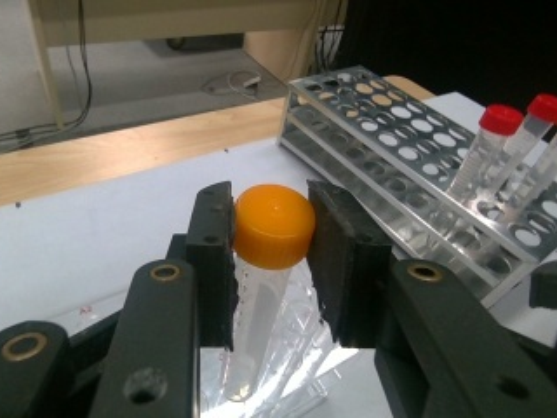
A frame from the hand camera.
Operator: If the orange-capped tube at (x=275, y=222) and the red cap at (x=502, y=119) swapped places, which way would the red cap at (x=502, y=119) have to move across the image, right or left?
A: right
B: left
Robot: B
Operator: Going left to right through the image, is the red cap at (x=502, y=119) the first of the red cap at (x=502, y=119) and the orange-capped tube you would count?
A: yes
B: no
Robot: B
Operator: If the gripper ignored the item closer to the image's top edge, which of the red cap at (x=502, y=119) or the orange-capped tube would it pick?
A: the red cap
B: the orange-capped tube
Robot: B
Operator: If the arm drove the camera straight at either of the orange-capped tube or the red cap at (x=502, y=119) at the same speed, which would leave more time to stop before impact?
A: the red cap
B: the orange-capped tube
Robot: A
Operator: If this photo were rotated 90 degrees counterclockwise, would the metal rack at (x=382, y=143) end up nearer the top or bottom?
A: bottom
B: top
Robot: B
